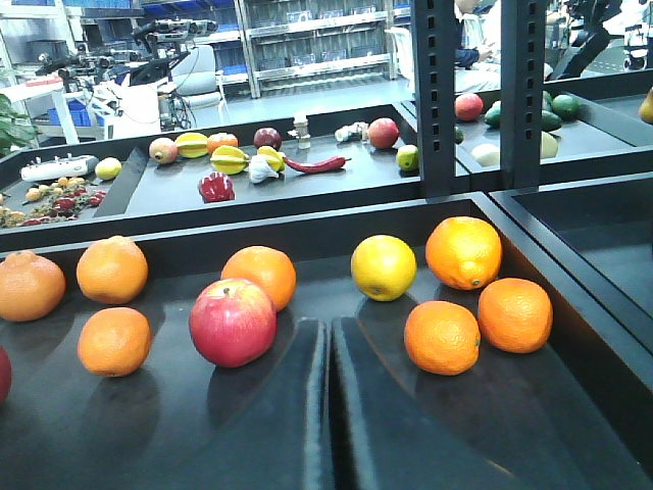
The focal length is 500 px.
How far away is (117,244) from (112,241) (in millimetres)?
13

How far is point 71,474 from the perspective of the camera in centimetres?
45.6

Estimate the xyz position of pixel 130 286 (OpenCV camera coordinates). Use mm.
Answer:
(-274, 78, 720)

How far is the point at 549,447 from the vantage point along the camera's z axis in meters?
0.418

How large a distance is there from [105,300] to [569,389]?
595mm

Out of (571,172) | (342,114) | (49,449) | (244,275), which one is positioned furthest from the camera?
(342,114)

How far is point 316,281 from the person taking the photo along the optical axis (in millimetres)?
734

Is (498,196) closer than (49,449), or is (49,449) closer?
(49,449)

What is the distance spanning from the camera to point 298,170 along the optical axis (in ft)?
4.058

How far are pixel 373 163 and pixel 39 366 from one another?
0.831 metres

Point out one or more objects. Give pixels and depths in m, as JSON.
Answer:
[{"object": "worktop", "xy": [184, 440], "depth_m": 0.478}]

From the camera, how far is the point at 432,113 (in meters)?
0.756

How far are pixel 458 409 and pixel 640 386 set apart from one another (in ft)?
0.488

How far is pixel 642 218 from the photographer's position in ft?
2.531

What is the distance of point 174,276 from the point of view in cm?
80.3

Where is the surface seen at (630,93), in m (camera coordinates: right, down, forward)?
(0.890, -0.401, 1.480)

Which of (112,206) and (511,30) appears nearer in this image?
(511,30)

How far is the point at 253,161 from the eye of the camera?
1185 millimetres
